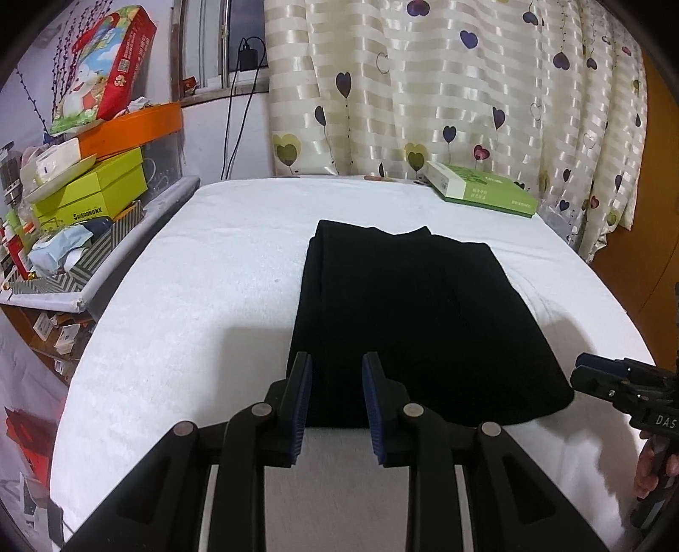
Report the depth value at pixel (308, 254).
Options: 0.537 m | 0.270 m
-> 0.270 m
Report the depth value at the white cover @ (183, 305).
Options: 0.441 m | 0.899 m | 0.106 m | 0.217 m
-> 0.217 m
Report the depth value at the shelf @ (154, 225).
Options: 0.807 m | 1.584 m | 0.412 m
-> 0.412 m
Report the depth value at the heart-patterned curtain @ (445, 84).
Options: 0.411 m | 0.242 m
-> 0.411 m
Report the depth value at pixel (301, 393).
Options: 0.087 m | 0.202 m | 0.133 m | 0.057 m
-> 0.087 m
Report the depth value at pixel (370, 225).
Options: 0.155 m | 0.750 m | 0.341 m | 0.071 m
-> 0.341 m
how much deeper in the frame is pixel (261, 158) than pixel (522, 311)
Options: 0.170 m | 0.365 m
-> 0.365 m
